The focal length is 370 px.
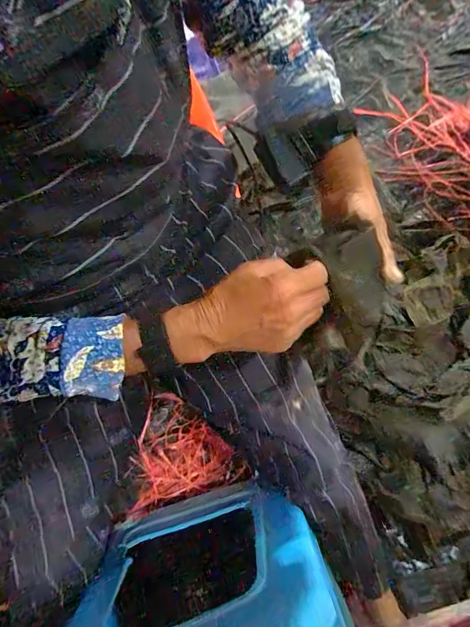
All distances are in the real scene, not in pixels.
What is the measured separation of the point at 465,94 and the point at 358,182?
2.642ft

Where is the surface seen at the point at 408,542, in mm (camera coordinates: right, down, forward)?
(322, 427, 680)

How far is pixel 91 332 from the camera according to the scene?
30.0 cm

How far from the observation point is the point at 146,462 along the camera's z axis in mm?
716

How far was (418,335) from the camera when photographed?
0.690 metres

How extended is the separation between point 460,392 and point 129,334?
0.604 meters

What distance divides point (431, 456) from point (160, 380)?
20.71 inches

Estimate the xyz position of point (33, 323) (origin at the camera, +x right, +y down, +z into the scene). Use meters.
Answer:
(-0.164, 0.008, 0.298)

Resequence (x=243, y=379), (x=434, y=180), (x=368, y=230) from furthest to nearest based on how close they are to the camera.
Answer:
(x=434, y=180) > (x=243, y=379) > (x=368, y=230)

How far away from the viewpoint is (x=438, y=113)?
0.866m

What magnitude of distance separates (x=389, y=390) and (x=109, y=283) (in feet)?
1.777

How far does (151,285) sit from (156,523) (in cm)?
51.2

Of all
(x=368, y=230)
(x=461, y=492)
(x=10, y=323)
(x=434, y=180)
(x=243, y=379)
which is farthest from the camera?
(x=434, y=180)

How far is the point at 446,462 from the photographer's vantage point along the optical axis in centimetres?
64.7

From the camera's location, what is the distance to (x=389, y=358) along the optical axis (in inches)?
26.79

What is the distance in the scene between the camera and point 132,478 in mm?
732

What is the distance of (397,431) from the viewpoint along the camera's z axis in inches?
26.05

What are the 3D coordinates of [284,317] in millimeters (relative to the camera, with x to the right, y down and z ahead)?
(41, 3, 303)

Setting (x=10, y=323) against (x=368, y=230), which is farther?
(x=368, y=230)

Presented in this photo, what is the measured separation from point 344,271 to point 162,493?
577mm

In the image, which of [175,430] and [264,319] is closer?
[264,319]

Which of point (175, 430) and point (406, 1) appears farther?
point (406, 1)

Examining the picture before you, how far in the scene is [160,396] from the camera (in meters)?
0.744
